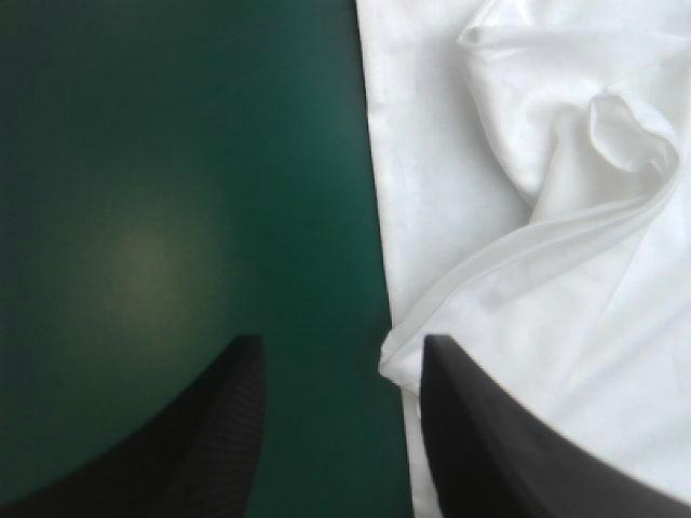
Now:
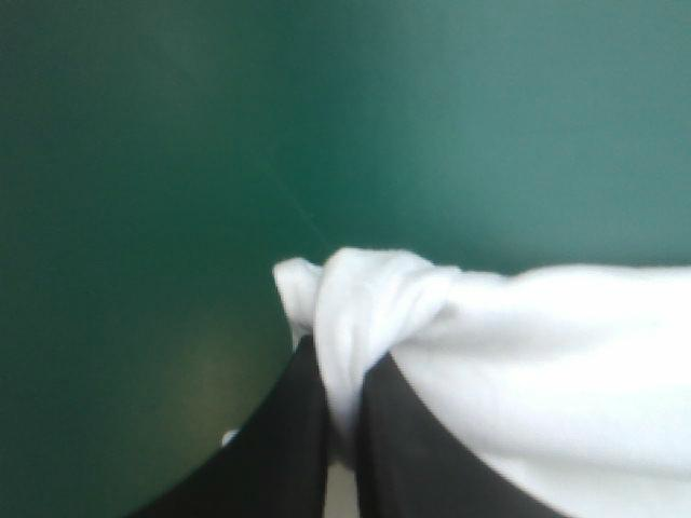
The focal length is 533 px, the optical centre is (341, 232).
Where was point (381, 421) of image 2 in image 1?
on the gripper
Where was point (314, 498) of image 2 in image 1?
on the gripper
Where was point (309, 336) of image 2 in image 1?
on the gripper
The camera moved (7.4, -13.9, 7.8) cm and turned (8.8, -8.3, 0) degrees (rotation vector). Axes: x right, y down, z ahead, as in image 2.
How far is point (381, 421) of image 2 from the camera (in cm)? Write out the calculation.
Same point in image 1: it moves with the camera, so can't triangulate
Estimated depth ≈ 8.2 cm
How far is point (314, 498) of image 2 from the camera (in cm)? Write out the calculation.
Same point in image 1: it moves with the camera, so can't triangulate
Estimated depth ≈ 6.3 cm
